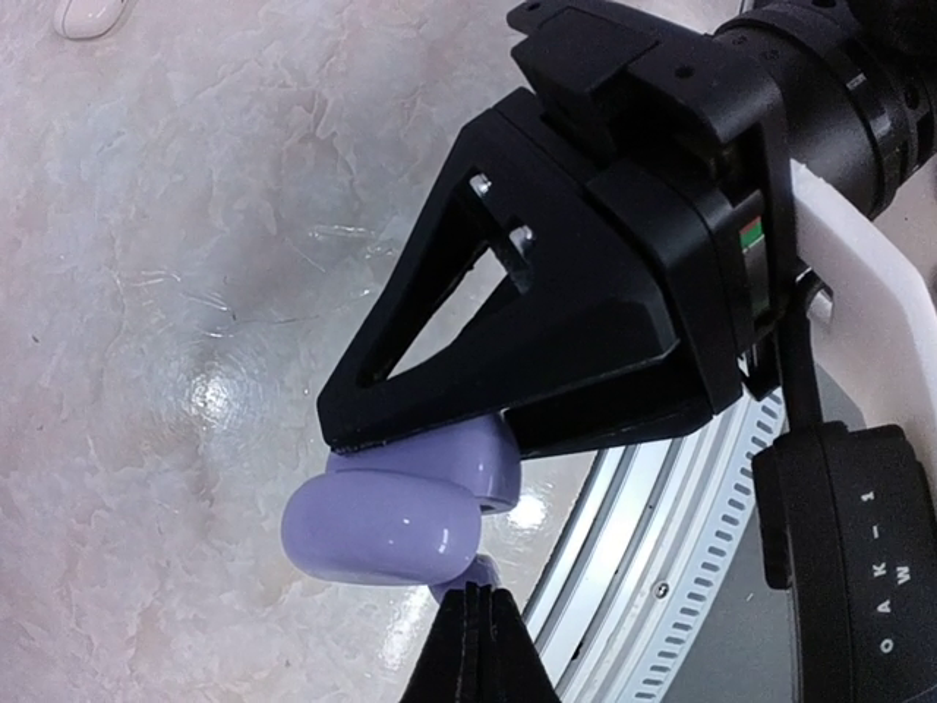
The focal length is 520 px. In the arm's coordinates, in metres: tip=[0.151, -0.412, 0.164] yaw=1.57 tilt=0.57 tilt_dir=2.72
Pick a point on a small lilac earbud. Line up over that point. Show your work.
Small lilac earbud: pixel (472, 576)
Going straight down, the gripper lands at: (393, 476)
Offset right in the picture ~ -0.001 m
Offset up in the picture ~ 0.008 m (measured parallel to the ground, though from here the point appears below the landing spot)
Picture right, in the arm's axes = (cos(yaw), sin(yaw)) = (cos(1.57), sin(1.57)) = (0.001, 1.000)
Picture up, in the arm's axes = (-sin(yaw), cos(yaw)) = (-1.000, 0.001)
Move = offset right * picture right + offset up * picture up = -0.001 * (0.001, 1.000) + 0.008 * (-1.000, 0.001) = (-0.008, -0.001) m
Target = tip + move = (0.151, -0.412) + (-0.008, -0.001) = (0.143, -0.413) m
Length of the move = sqrt((-0.008)**2 + (-0.001)**2) = 0.008 m
Lined up already (within 0.02 m)? 0.008 < 0.02, so yes
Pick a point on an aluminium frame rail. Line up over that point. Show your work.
Aluminium frame rail: pixel (666, 549)
Going straight down, the gripper lands at: (393, 476)
Offset right in the picture ~ 0.159 m
Offset up in the picture ~ -0.060 m
Picture right, in the arm's axes = (cos(yaw), sin(yaw)) = (cos(1.57), sin(1.57)) = (0.001, 1.000)
Picture up, in the arm's axes = (-sin(yaw), cos(yaw)) = (-1.000, 0.001)
Move = offset right * picture right + offset up * picture up = 0.159 * (0.001, 1.000) + (-0.060) * (-1.000, 0.001) = (0.060, 0.159) m
Target = tip + move = (0.151, -0.412) + (0.060, 0.159) = (0.211, -0.253) m
Length of the move = sqrt(0.060**2 + 0.159**2) = 0.170 m
Lined up already (within 0.02 m)? 0.170 >= 0.02, so no
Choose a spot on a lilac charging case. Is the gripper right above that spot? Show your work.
Lilac charging case: pixel (384, 530)
Going straight down, the gripper lands at: (393, 476)
Offset right in the picture ~ -0.018 m
Offset up in the picture ~ 0.020 m (measured parallel to the ground, though from here the point appears below the landing spot)
Picture right, in the arm's axes = (cos(yaw), sin(yaw)) = (cos(1.57), sin(1.57)) = (0.001, 1.000)
Picture up, in the arm's axes = (-sin(yaw), cos(yaw)) = (-1.000, 0.001)
Move = offset right * picture right + offset up * picture up = -0.018 * (0.001, 1.000) + 0.020 * (-1.000, 0.001) = (-0.020, -0.018) m
Target = tip + move = (0.151, -0.412) + (-0.020, -0.018) = (0.131, -0.430) m
Length of the move = sqrt((-0.020)**2 + (-0.018)**2) = 0.027 m
Lined up (within 0.02 m)? 0.027 >= 0.02, so no
